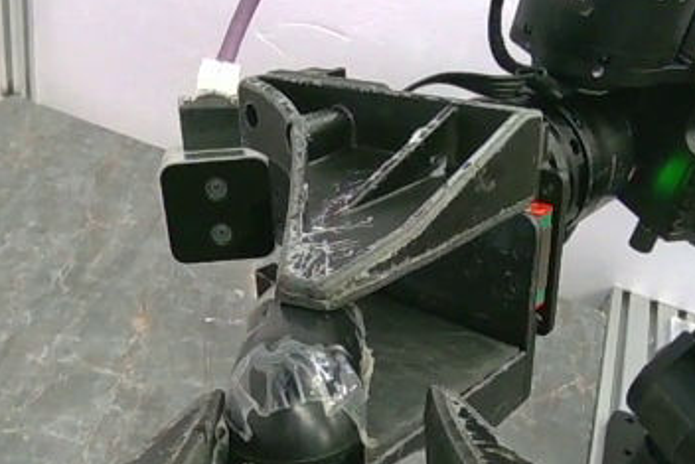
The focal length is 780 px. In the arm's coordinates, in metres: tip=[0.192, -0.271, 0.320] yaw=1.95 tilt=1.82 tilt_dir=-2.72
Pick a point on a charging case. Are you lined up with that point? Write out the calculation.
Charging case: at (287, 409)
Where the gripper would land if it went straight down: (328, 409)
Offset right in the image ~ -0.009 m
Offset up in the image ~ -0.018 m
Image right, in the arm's axes = (cos(yaw), sin(yaw)) = (cos(1.95), sin(1.95)) = (-0.370, 0.929)
Image up, in the arm's axes = (-sin(yaw), cos(yaw)) = (-0.929, -0.370)
Move = offset right * image right + offset up * image up = -0.009 * (-0.370, 0.929) + (-0.018) * (-0.929, -0.370) = (0.020, -0.002) m
Goal = tip + move = (0.192, -0.271) + (0.020, -0.002) = (0.212, -0.273) m
Length of the move = sqrt(0.020**2 + (-0.002)**2) = 0.02010 m
Lined up (within 0.02 m)? 0.02010 >= 0.02, so no
